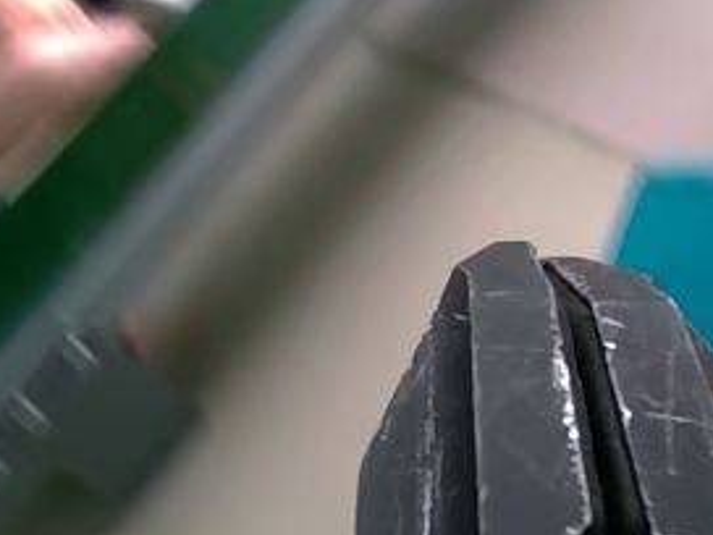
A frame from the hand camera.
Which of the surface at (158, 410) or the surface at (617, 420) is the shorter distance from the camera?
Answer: The surface at (617, 420), I think.
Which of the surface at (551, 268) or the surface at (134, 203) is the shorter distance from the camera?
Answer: The surface at (551, 268), I think.
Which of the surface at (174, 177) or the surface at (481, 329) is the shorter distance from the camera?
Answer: The surface at (481, 329), I think.
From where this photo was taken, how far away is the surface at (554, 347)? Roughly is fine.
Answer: I'd say 7 cm.
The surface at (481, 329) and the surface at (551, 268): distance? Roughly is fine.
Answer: Roughly 2 cm.
